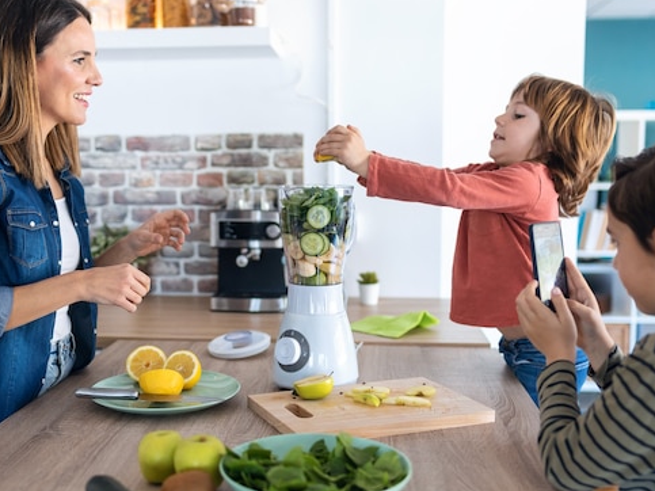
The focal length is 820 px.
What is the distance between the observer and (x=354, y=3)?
113 inches

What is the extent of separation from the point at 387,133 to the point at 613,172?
170cm

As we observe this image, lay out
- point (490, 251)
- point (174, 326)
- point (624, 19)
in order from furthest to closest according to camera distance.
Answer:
point (624, 19) → point (174, 326) → point (490, 251)

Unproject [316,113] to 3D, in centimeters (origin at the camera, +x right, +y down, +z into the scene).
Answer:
(-4, -47, 293)

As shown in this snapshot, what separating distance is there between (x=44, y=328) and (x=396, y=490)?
2.91 ft

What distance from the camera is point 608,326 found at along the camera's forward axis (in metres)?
4.81

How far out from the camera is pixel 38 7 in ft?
5.29

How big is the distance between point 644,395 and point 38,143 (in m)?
1.19

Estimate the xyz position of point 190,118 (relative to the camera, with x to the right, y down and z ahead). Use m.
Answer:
(-0.50, -0.46, 2.96)

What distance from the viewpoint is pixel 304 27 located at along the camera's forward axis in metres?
2.91

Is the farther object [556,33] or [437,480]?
[556,33]

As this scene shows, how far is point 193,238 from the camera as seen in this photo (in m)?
3.01

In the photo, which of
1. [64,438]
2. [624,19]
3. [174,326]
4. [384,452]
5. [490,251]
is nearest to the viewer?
[384,452]

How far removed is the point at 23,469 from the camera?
1.19 metres

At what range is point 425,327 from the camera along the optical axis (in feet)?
7.73

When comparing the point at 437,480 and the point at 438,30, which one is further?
the point at 438,30

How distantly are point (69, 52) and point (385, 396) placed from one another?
3.08ft

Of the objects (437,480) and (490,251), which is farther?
(490,251)

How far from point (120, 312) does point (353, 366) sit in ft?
4.22

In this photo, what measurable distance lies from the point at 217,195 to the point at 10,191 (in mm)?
1462

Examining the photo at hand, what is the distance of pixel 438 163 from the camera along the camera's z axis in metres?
2.86

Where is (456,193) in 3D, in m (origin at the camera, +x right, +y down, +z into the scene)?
(0.29, -0.12, 1.84)

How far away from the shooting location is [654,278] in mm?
1130
